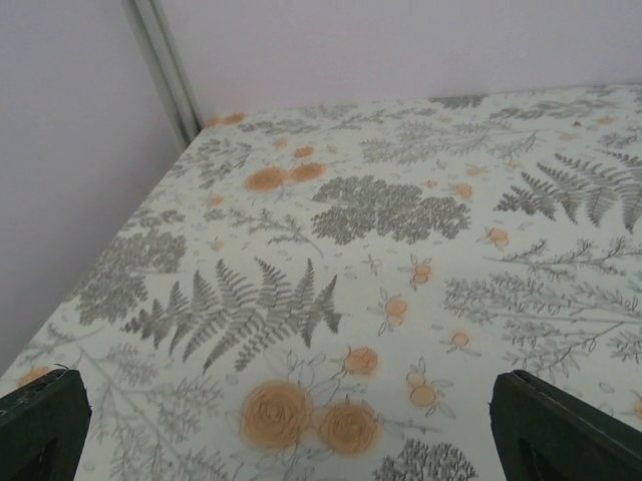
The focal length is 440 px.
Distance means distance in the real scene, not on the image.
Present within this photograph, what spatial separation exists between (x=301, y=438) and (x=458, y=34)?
40.0cm

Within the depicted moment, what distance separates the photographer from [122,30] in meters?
0.440

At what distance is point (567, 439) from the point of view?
0.075m

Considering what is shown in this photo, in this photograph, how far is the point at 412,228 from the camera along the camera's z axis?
0.331 metres

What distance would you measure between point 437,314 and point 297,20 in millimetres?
347

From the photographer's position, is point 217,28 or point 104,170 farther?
point 217,28

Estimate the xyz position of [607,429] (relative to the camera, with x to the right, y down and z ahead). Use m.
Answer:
(0.043, 0.029, 0.069)

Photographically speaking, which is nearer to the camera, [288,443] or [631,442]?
[631,442]

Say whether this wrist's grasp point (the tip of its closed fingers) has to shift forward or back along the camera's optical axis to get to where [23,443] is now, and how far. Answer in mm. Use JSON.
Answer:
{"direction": "back", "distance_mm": 25}

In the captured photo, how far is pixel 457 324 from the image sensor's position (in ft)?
0.862

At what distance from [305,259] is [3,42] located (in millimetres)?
290

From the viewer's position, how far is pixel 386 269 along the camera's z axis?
304mm

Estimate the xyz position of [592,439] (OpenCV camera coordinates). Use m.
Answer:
(0.041, 0.030, 0.069)

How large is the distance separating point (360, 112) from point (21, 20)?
0.330 meters

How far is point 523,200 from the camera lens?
33.6 cm

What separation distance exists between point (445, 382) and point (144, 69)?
0.450 meters

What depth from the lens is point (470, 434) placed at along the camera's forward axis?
0.215 meters

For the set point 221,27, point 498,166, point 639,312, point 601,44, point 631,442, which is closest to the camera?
point 631,442

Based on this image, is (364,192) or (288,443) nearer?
(288,443)

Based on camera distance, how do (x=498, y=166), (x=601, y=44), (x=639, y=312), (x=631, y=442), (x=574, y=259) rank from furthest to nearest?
(x=601, y=44) > (x=498, y=166) > (x=574, y=259) > (x=639, y=312) > (x=631, y=442)

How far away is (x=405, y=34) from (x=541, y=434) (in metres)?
0.442

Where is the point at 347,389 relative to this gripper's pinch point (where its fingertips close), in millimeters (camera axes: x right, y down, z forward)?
(21, 48, 146)

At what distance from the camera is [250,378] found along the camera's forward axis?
0.255 meters

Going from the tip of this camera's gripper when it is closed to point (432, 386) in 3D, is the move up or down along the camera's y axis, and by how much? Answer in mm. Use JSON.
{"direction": "down", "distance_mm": 43}

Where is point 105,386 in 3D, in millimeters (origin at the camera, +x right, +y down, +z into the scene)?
(-137, 93, 264)

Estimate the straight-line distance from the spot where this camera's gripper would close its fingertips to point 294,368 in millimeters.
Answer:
166

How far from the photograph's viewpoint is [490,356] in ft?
0.802
